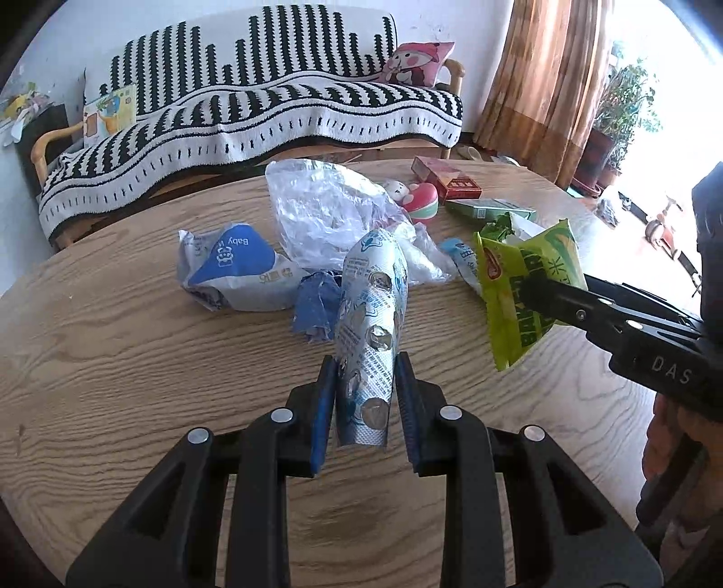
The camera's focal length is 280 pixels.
the surface at <343, 407> camera depth: 9.3 cm
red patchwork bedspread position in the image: not visible
the surface at <463, 194> camera depth: 30.0 cm
